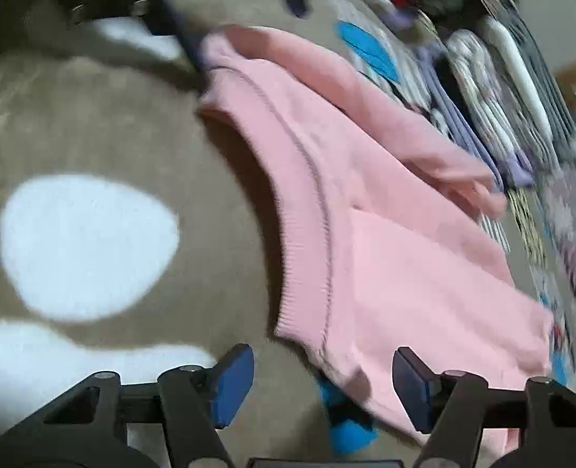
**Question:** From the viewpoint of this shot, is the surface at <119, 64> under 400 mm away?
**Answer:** Yes.

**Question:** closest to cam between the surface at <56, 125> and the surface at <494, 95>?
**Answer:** surface at <56, 125>

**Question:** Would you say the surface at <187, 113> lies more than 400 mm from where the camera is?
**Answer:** No.

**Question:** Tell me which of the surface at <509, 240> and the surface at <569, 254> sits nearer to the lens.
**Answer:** surface at <509, 240>

